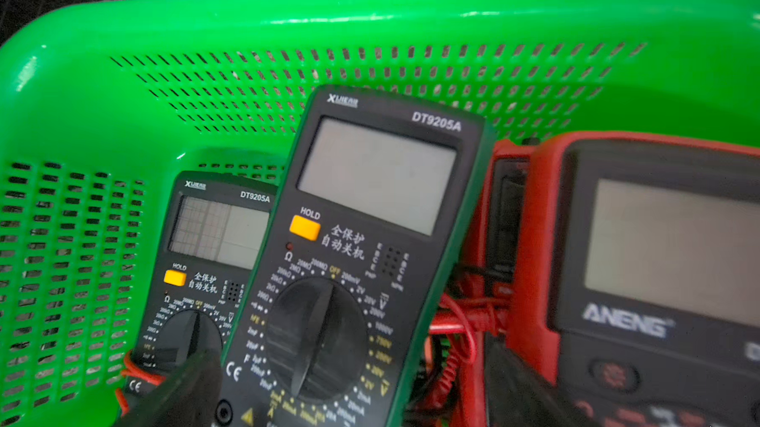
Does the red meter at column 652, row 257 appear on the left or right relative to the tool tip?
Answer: right
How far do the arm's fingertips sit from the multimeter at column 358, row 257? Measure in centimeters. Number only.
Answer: 4
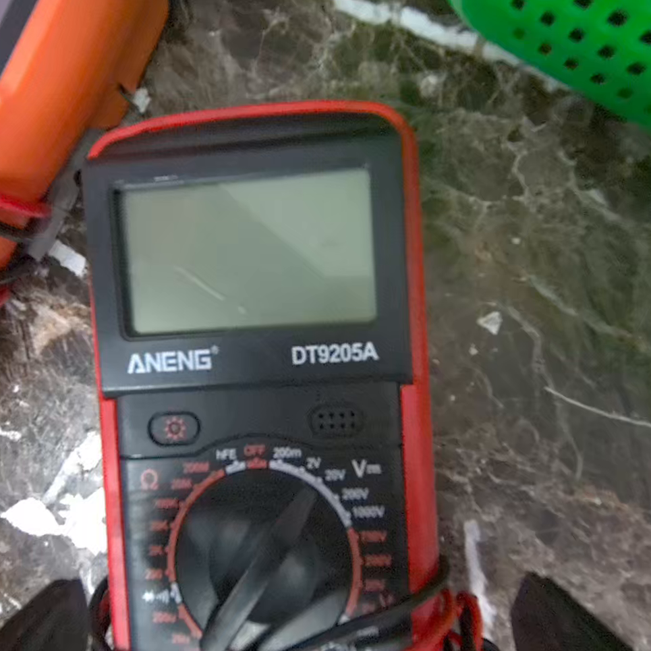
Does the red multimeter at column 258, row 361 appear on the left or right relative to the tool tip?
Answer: left
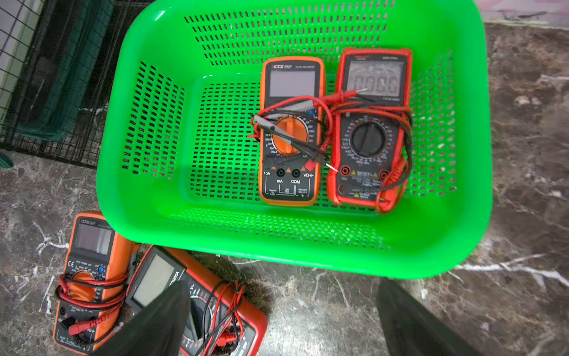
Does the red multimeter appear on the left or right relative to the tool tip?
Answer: right
